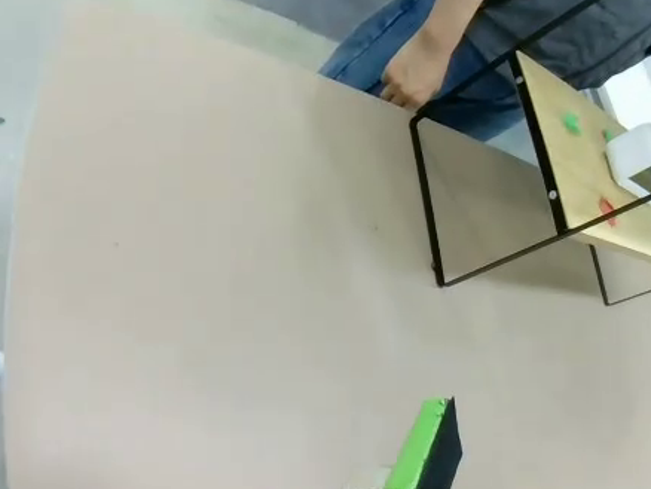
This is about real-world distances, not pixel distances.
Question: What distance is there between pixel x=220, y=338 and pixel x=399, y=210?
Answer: They're about 27.0 cm apart.

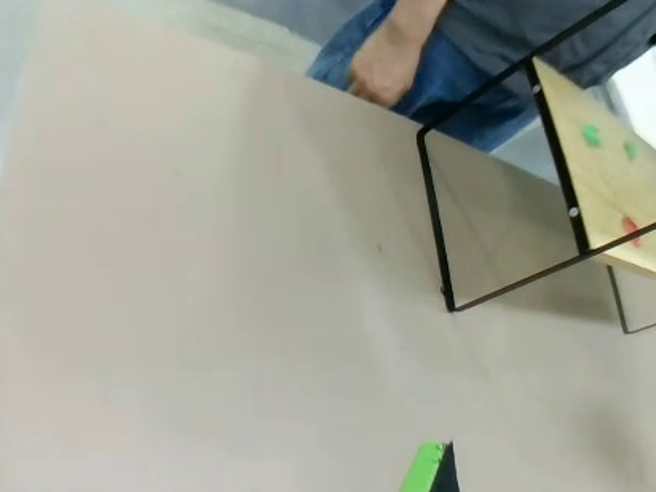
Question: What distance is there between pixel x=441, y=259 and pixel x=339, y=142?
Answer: They're about 16.2 cm apart.

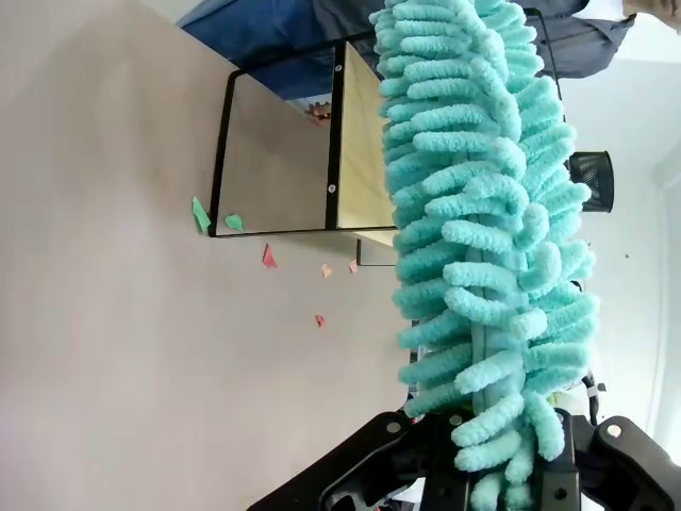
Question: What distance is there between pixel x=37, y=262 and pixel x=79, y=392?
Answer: They're about 11.9 cm apart.

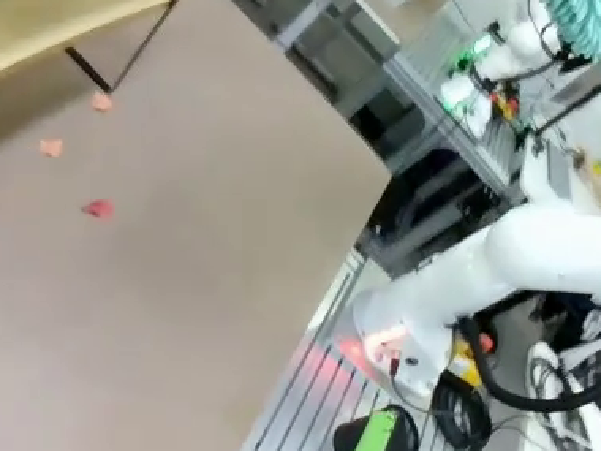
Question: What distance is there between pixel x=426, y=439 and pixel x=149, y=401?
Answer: They're about 55.5 cm apart.

